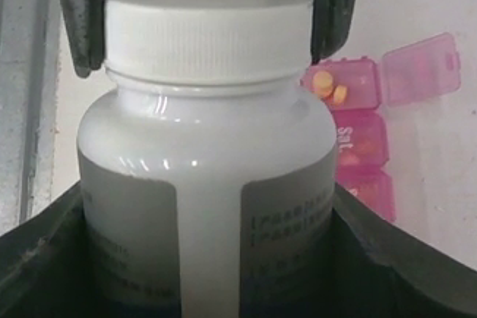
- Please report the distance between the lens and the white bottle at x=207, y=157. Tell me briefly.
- The distance from the camera to the white bottle at x=207, y=157 is 91 millimetres.
